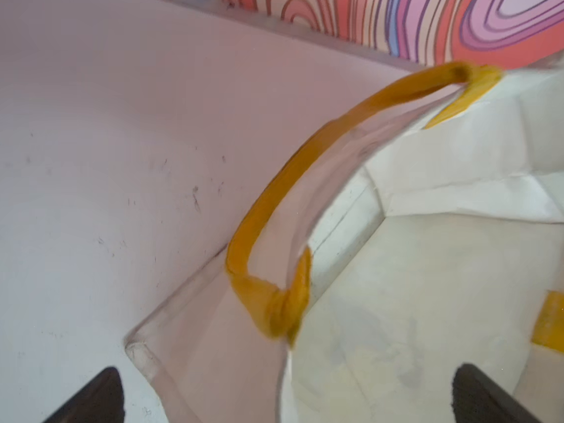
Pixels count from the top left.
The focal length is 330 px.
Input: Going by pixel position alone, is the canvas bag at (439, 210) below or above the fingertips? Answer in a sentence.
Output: The canvas bag at (439, 210) appears above the fingertips in the image.
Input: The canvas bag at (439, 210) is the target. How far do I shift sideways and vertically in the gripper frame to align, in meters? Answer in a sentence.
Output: The alignment correction needed for the canvas bag at (439, 210) in the end effector's frame is 0.155 m right and 0.070 m down.
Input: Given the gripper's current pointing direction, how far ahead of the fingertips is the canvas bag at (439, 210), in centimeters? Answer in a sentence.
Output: Depth-wise, along the approach, the canvas bag at (439, 210) lies in front of the fingers by 22.9 cm.
